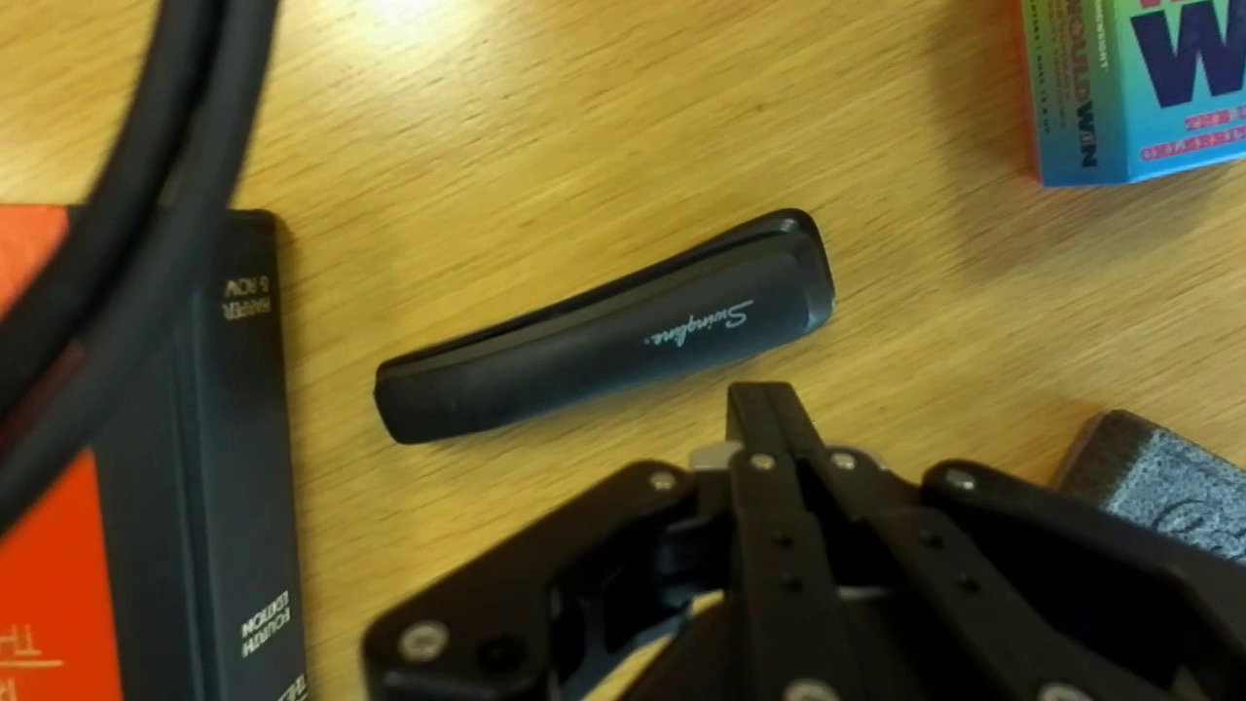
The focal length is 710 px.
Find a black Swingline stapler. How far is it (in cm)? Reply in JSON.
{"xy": [603, 341], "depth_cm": 22.1}
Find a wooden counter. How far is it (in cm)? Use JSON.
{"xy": [486, 194], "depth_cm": 26.2}
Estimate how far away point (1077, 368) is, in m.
0.284
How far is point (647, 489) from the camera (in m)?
0.117
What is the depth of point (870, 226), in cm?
27.0
